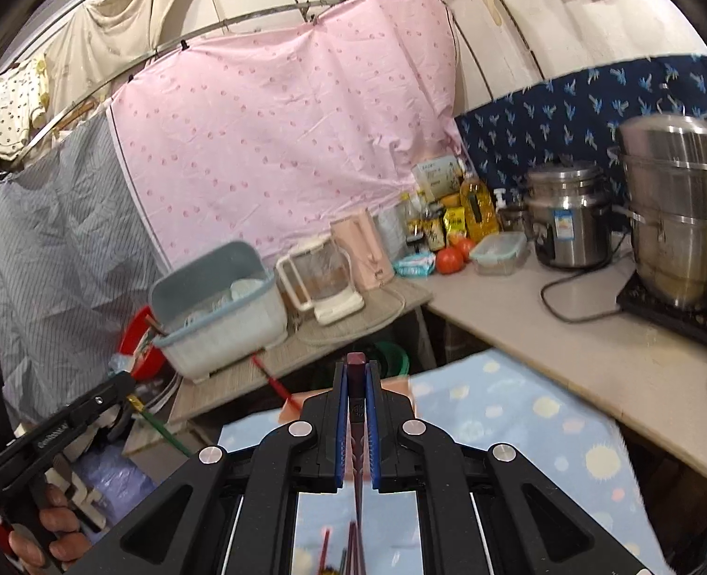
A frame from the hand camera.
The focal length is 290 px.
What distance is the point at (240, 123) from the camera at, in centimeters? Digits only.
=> 83.0
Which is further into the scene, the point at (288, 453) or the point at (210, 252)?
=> point at (210, 252)
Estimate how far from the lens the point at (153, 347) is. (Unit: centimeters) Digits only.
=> 75.7
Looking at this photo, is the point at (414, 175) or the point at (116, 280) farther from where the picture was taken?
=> point at (414, 175)
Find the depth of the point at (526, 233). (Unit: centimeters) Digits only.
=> 85.2
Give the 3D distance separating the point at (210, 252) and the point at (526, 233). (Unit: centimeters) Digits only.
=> 101.8
